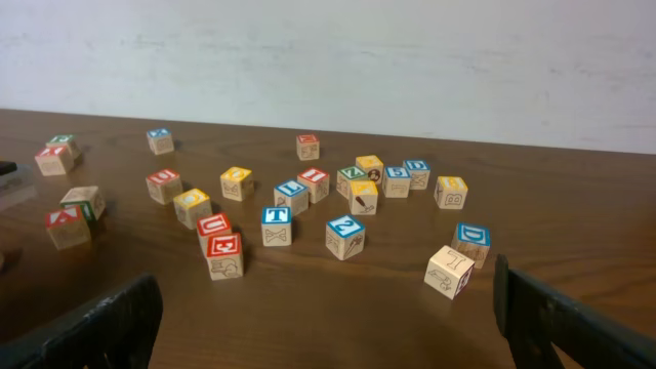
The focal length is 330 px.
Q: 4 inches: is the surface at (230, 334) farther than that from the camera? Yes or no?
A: Yes
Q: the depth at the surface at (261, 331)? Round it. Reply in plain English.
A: Seen from the camera, the surface at (261, 331) lies at a depth of 11 inches.
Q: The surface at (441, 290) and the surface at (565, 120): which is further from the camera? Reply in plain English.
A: For the surface at (441, 290) versus the surface at (565, 120), the deeper object is the surface at (565, 120).
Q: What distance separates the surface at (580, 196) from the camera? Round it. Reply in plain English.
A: Measured from the camera, the surface at (580, 196) is 18 inches away.
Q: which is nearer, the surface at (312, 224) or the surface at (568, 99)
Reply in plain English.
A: Between the surface at (312, 224) and the surface at (568, 99), the lens is nearest to the surface at (312, 224).
